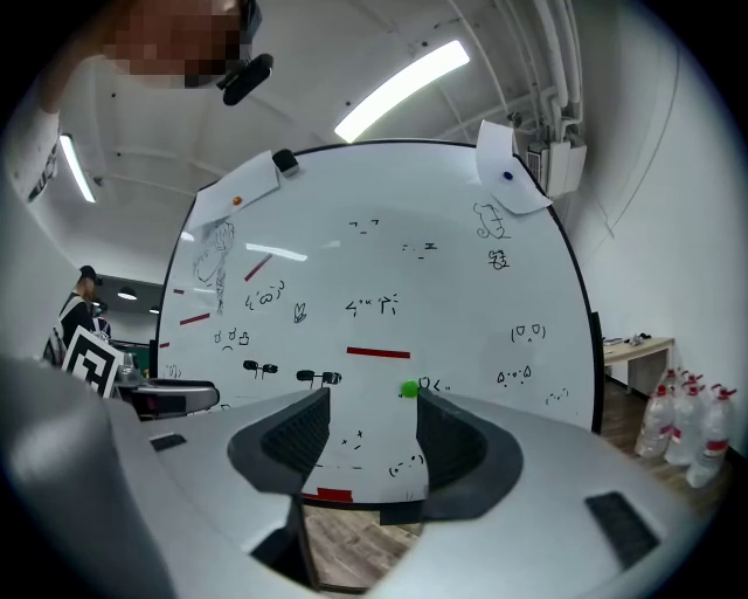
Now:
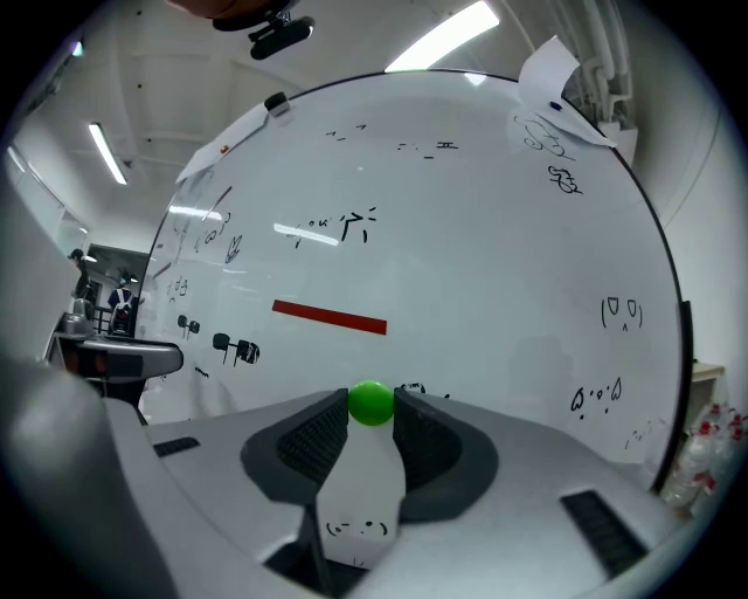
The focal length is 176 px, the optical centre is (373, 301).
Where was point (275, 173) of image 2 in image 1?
[316, 253]
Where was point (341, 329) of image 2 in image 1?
[388, 358]
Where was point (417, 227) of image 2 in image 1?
[418, 305]
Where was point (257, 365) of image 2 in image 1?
[340, 385]
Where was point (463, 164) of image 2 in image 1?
[440, 262]
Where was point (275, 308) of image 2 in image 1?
[348, 351]
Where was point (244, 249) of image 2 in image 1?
[310, 314]
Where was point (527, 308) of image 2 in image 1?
[469, 340]
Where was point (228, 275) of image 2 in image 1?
[298, 332]
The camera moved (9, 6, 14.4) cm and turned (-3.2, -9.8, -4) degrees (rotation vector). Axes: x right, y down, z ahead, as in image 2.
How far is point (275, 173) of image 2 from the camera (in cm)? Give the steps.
Match in image 1: (316, 253)
Lens distortion: too large to triangulate
Depth by eye: about 19.7 cm
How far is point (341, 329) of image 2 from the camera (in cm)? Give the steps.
Match in image 1: (388, 358)
Lens distortion: small
Without the rotation = (388, 358) rotated by (3.2, 9.8, 4) degrees = (415, 351)
Shift in x = 415 - 341 = 74 px
Pixels from centre = 415 - 373 = 42 px
Depth = (focal length * move right - pixels from centre * move ahead) / shift = (176 * 9 - 42 * 14.4) / 74 = (1584 - 604.8) / 74 = 979.2 / 74 = 13.2 cm
